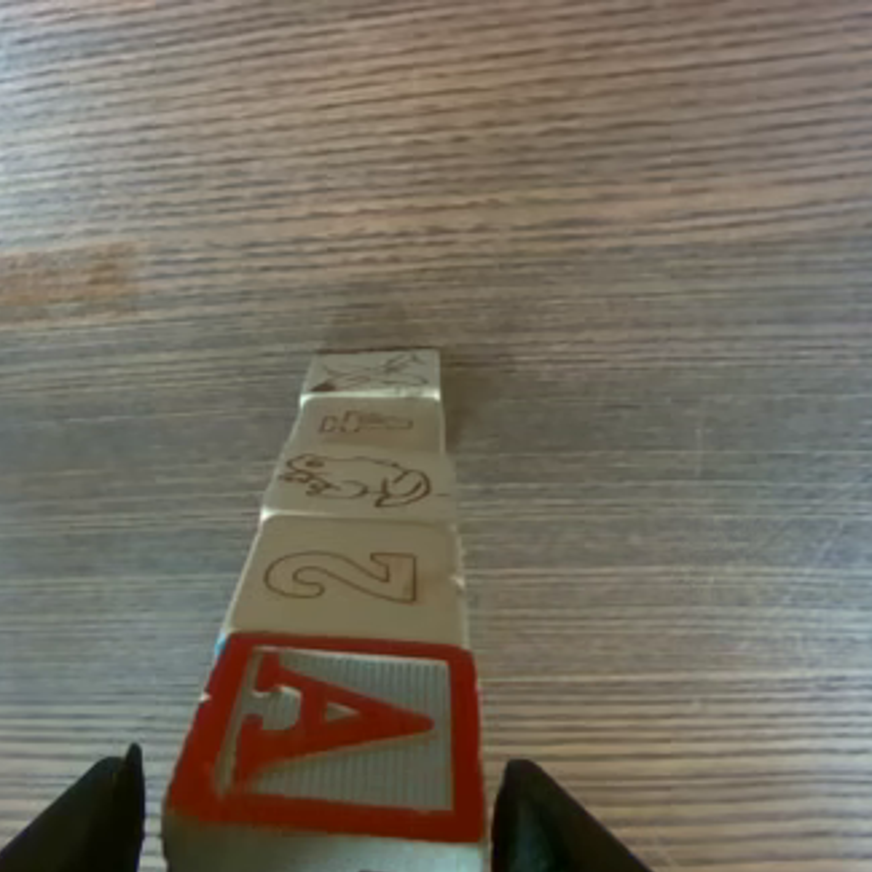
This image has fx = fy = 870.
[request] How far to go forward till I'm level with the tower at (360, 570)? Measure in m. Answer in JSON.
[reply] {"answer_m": 0.030}
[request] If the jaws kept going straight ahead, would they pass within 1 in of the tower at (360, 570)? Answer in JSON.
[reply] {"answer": true}
